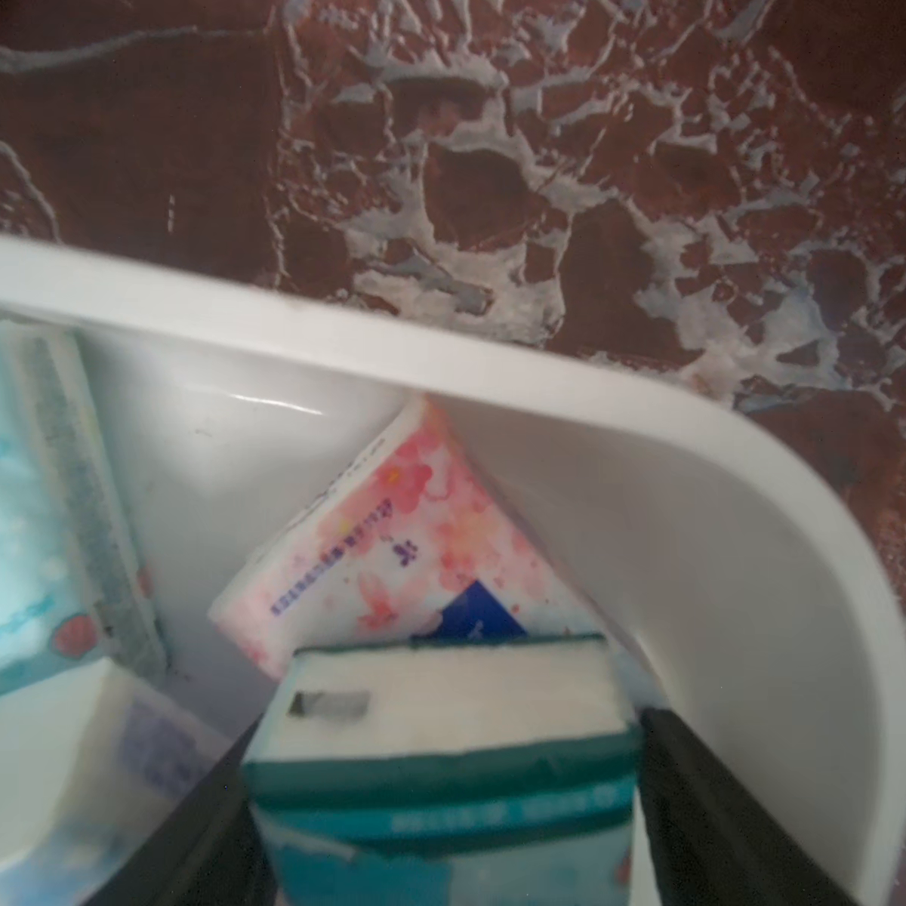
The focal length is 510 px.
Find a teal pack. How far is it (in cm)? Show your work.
Position in the image: (434, 817)
Opposite edges: (243, 771), (636, 771)
Size in pixels = 636 − 243 = 393 px
Real size ≈ 5.0 cm
Depth = focal length × real size ÷ size in pixels = 510 × 5.0 ÷ 393 = 6.5 cm
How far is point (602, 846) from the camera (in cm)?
6.5
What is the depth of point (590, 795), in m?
0.063
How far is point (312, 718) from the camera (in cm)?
7.1
